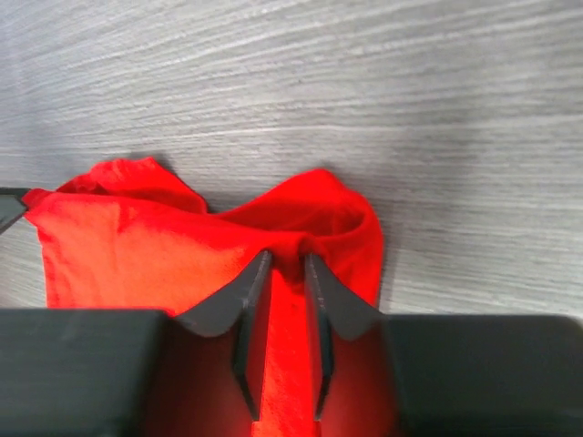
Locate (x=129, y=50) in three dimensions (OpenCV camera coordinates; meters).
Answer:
(-0.101, -0.104, 0.219)

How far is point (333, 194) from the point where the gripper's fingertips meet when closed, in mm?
38

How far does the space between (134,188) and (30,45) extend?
162mm

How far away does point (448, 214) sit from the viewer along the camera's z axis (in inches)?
5.71

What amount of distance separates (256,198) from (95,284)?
0.148m

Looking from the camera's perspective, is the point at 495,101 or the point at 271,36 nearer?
the point at 495,101

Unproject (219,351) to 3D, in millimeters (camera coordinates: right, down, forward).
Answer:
(-10, 18, 49)

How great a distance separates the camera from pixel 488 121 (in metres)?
0.131

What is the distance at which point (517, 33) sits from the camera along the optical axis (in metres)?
0.121

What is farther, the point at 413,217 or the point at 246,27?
the point at 246,27

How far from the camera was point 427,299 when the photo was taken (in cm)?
15.7

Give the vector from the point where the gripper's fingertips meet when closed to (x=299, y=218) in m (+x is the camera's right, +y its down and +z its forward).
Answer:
(0.006, -0.018, 0.020)

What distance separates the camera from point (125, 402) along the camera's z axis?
0.030 m

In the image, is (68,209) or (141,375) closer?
(141,375)

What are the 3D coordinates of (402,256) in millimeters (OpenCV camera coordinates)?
(49, 17, 159)

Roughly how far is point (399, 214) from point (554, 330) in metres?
0.124

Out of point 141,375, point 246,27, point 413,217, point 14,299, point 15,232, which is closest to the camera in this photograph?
point 141,375

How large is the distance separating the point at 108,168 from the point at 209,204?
82 mm

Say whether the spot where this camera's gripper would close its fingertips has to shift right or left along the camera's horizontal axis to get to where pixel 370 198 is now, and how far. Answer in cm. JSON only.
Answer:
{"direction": "right", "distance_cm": 3.8}

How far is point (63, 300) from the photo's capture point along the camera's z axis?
0.279 metres

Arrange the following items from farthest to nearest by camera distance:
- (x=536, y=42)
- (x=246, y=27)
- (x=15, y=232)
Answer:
(x=15, y=232) > (x=246, y=27) > (x=536, y=42)

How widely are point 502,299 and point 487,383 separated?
13.0 centimetres

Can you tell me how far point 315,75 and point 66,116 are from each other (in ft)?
0.705

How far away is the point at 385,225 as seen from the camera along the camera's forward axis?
6.30 inches

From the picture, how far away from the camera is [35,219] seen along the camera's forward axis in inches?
9.86

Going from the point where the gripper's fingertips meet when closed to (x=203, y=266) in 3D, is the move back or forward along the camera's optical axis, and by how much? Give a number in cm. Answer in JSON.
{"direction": "forward", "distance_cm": 2.4}

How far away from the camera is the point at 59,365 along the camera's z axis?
32 mm
